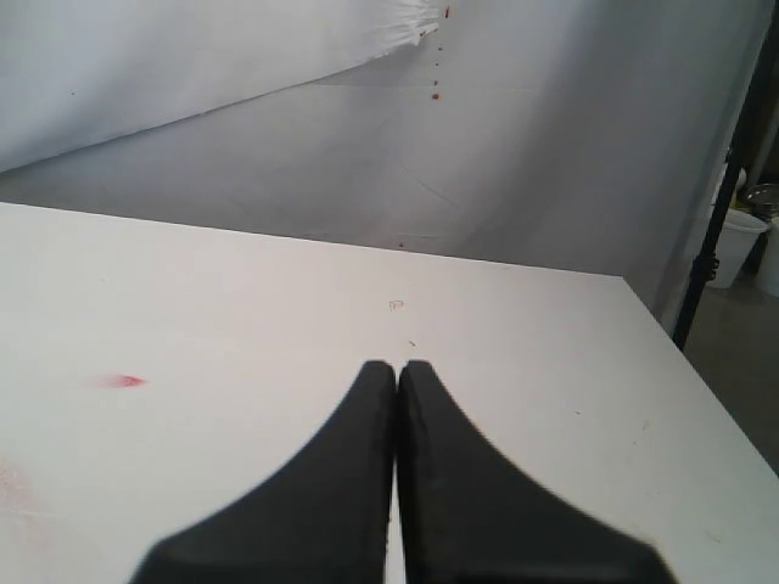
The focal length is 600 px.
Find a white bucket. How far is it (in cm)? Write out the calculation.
Pixel: (743, 228)
Endpoints: (726, 287), (749, 214)
Size in the image = √((749 − 726)² + (287 − 214)²) = 77 px
True size ≈ 32.3 cm
Distance = focal length × true size / size in the image = 600 × 32.3 / 77 = 251.7 cm
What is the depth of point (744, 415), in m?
1.761
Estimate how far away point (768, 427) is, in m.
1.725
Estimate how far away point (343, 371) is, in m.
0.494
